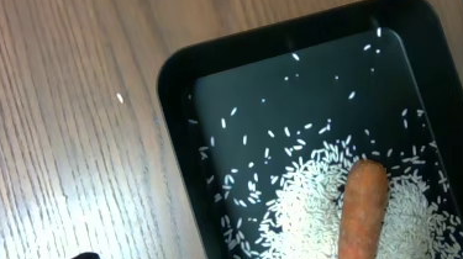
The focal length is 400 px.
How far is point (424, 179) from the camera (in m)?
0.291
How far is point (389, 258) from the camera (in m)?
0.282
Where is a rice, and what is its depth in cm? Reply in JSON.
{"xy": [295, 237], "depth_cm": 27.5}
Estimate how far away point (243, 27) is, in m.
0.287
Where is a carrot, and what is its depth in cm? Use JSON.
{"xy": [362, 242], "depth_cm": 25.8}
